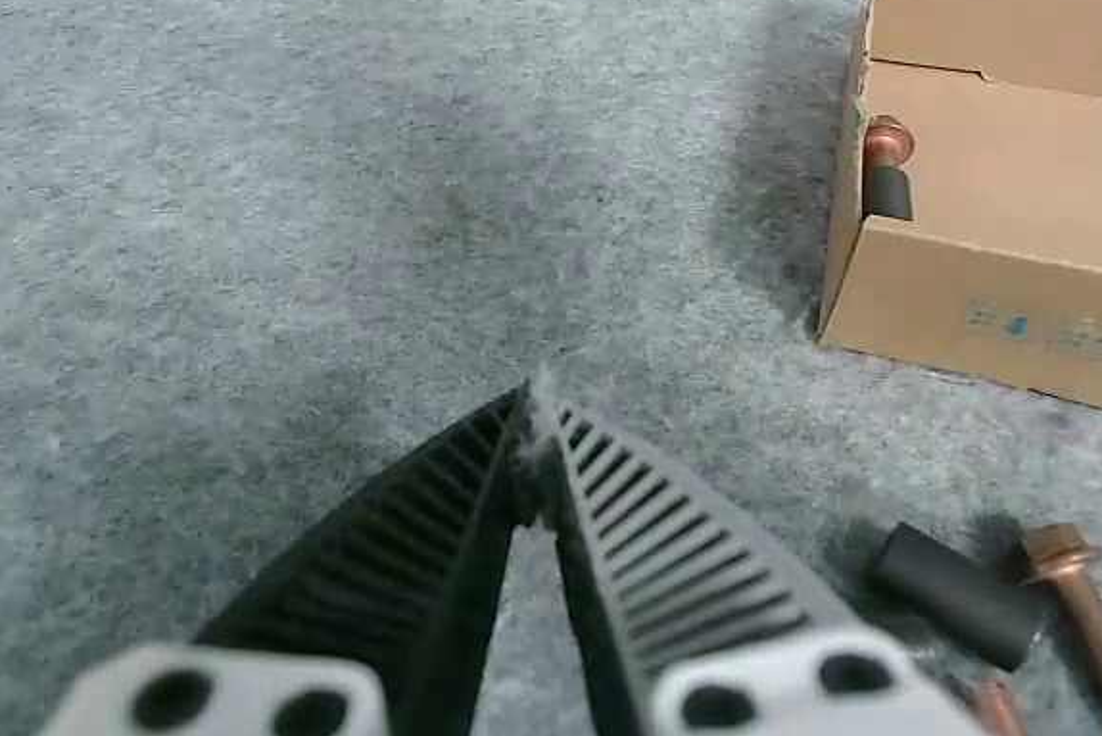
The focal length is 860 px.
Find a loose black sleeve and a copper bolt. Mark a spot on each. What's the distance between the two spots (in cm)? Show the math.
Loose black sleeve: at (951, 590), depth ≈ 18.6 cm
Copper bolt: at (1089, 633), depth ≈ 18.7 cm
Offset in the image plane ≈ 3.2 cm
Depth offset = 18.7 - 18.6 = 0.1 cm
Straight-line distance = √(offset in the image plane² + depth offset²) = √(3.2² + 0.1²) = 3.2 cm
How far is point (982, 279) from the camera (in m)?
0.211
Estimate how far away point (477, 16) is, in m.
0.354
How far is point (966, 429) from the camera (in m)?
0.230
